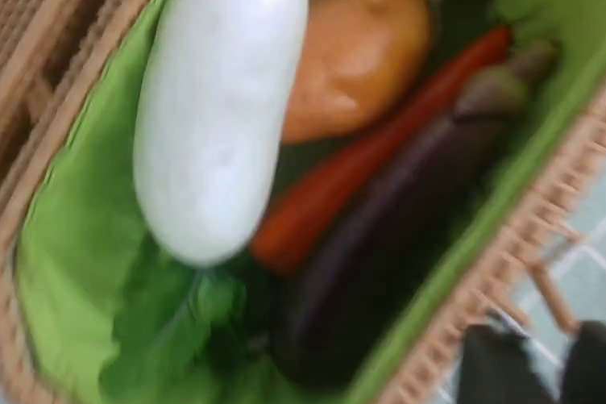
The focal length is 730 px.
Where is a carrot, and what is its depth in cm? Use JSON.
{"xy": [374, 154], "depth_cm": 31.4}
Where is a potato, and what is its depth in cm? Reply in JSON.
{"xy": [362, 49], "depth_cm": 28.4}
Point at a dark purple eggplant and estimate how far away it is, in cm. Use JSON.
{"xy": [390, 243], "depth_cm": 28.3}
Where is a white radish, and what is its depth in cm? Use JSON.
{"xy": [221, 97], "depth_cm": 24.6}
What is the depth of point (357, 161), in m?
0.316
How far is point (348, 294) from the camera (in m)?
0.286
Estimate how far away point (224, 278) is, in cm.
30.8
